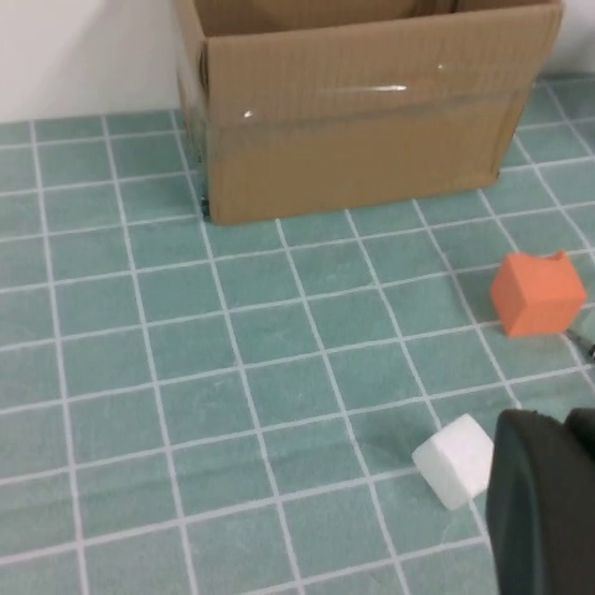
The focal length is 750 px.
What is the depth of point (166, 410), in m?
0.40
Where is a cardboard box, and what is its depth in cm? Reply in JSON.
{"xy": [325, 104], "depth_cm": 41.3}
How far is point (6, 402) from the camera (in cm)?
40.3
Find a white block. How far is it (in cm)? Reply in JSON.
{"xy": [454, 461], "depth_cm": 35.5}
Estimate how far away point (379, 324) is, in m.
0.44
